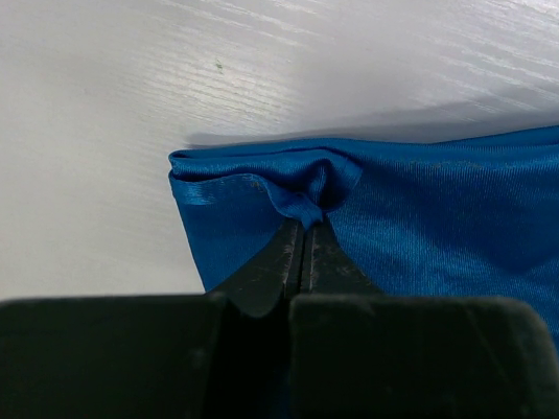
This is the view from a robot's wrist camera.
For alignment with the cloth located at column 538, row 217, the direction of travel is right.
